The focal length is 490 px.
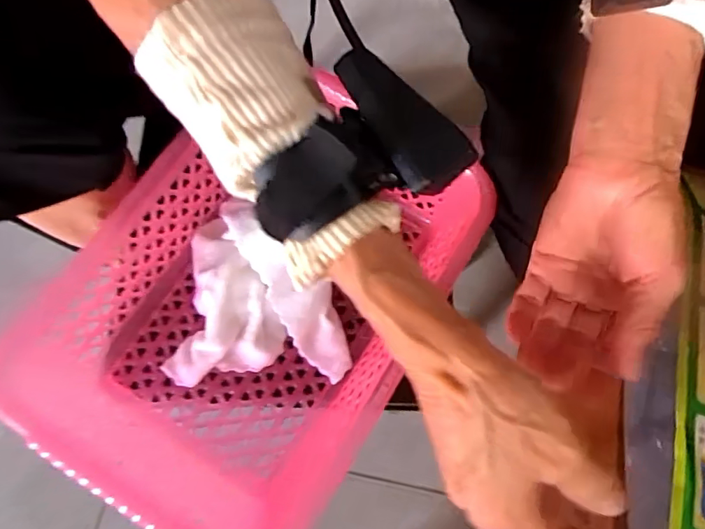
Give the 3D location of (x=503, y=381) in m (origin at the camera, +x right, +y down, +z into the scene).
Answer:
(0.061, 0.047, 0.198)

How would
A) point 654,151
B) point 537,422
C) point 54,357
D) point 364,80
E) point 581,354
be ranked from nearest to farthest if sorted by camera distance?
point 537,422 < point 364,80 < point 654,151 < point 581,354 < point 54,357

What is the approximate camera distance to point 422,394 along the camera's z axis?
8.26 inches

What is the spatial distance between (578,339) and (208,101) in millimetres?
241

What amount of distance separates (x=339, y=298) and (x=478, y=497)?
216mm

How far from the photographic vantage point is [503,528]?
206 mm

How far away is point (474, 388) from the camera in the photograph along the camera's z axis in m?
0.197

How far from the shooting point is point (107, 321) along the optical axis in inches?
14.15

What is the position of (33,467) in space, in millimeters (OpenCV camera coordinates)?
(-379, 242, 584)

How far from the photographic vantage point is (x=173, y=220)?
367mm

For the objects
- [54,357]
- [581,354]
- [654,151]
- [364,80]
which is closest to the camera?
[364,80]

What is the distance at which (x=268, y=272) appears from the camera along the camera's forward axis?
0.348 m

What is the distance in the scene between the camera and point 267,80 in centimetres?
19.8

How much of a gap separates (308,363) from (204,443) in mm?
94

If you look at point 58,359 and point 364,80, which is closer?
point 364,80

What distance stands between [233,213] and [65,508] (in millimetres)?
451

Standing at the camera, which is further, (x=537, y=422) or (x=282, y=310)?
(x=282, y=310)

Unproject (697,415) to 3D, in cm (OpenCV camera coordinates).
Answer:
(18.5, 8.1, 26.3)

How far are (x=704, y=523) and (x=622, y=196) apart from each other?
16.7cm

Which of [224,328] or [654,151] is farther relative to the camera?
[224,328]

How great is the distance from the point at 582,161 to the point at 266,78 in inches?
6.65

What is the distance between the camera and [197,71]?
19.2 centimetres

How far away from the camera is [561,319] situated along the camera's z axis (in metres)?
0.297
